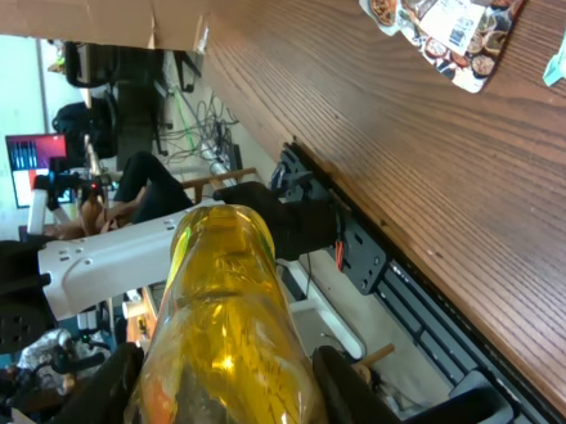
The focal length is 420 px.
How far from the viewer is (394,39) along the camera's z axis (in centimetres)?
45.4

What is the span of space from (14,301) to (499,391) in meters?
0.419

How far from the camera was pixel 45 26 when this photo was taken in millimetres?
775

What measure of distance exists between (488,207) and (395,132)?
129 mm

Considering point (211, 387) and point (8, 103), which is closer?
point (211, 387)

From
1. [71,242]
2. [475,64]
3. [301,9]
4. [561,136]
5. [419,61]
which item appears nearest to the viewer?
[561,136]

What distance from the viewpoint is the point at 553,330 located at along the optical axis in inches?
13.69

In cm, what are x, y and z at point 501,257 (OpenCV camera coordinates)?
(18.6, 3.9, 37.9)

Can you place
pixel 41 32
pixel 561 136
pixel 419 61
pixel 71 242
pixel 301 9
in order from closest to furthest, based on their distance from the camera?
pixel 561 136 < pixel 71 242 < pixel 419 61 < pixel 301 9 < pixel 41 32

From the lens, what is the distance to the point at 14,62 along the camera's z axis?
10.598ft

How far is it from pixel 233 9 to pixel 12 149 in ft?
8.957

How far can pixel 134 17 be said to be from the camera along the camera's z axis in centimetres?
82.2

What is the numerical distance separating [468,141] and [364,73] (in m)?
0.157

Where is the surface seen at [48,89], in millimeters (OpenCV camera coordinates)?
(-2042, -1072, 3427)

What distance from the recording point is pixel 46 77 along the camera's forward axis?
133.59 inches

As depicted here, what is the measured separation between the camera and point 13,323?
337 millimetres

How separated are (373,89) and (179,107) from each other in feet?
9.026

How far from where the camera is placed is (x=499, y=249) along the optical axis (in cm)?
38.0

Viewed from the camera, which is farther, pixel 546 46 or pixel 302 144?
pixel 302 144

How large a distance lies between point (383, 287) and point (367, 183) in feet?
0.404

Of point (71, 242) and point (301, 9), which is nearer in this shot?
point (71, 242)

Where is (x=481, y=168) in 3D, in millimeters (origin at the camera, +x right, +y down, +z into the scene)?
(174, -38, 386)

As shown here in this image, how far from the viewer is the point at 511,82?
35.8 centimetres
